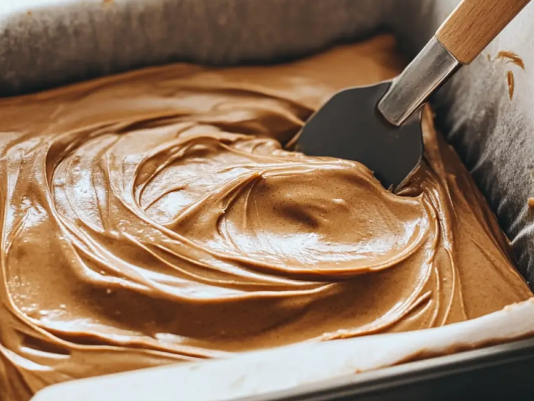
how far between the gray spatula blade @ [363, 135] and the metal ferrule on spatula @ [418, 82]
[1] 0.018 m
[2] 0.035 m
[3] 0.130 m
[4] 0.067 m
2

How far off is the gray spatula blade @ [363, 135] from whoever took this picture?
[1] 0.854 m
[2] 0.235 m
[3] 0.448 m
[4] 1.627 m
3

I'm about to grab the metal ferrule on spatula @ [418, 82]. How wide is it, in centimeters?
1.4 cm

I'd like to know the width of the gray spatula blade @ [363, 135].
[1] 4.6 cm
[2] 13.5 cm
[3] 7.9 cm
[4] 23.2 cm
1

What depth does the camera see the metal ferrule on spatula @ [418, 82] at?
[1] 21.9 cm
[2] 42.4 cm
2

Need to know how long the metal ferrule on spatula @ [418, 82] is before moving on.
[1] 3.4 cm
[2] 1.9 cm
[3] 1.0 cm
1

